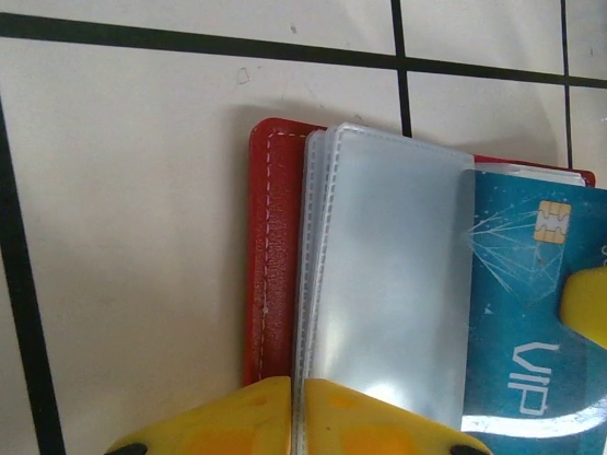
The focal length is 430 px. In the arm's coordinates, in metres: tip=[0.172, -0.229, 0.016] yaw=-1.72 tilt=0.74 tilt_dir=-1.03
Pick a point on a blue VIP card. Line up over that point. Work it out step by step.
Blue VIP card: pixel (543, 384)
Where the gripper would land: (271, 387)
Gap right in the picture ≈ 0.072 m
Gap up in the picture ≈ -0.006 m
Picture right, in the arm's axes = (cos(yaw), sin(yaw)) = (cos(-1.72), sin(-1.72)) = (-0.149, -0.989)
Picture up, in the arm's axes = (-sin(yaw), cos(yaw)) = (0.989, -0.149)
Move = gap right * picture right + gap up * picture up = 0.072 * (-0.149, -0.989) + (-0.006) * (0.989, -0.149) = (-0.017, -0.070) m
Target = tip + move = (0.172, -0.229) + (-0.017, -0.070) = (0.155, -0.299) m
Distance to move = sqrt((-0.017)^2 + (-0.070)^2) = 0.072 m
Lined up before moving (within 0.02 m)? 0.072 >= 0.02, so no
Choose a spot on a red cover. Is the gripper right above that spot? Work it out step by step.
Red cover: pixel (277, 140)
Where the gripper would land: (271, 387)
Gap right in the picture ≈ -0.004 m
Gap up in the picture ≈ 0.055 m
Picture right, in the arm's axes = (cos(yaw), sin(yaw)) = (cos(-1.72), sin(-1.72)) = (-0.149, -0.989)
Picture up, in the arm's axes = (-sin(yaw), cos(yaw)) = (0.989, -0.149)
Move = gap right * picture right + gap up * picture up = -0.004 * (-0.149, -0.989) + 0.055 * (0.989, -0.149) = (0.055, -0.004) m
Target = tip + move = (0.172, -0.229) + (0.055, -0.004) = (0.227, -0.233) m
Distance to move = sqrt(0.055^2 + (-0.004)^2) = 0.055 m
Lined up (within 0.02 m)? 0.055 >= 0.02, so no
